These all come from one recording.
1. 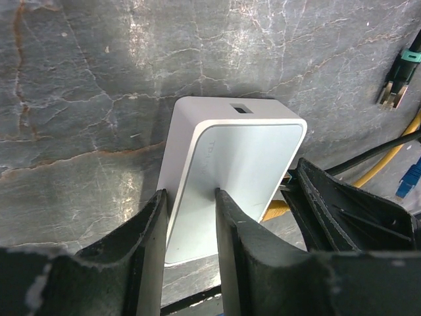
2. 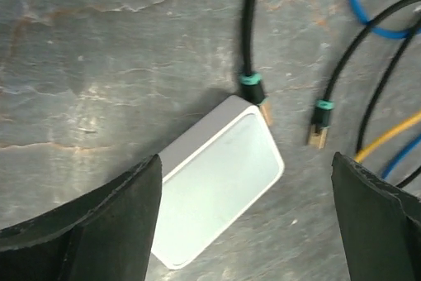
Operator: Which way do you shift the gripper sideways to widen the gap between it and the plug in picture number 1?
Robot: left
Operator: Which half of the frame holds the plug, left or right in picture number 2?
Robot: right
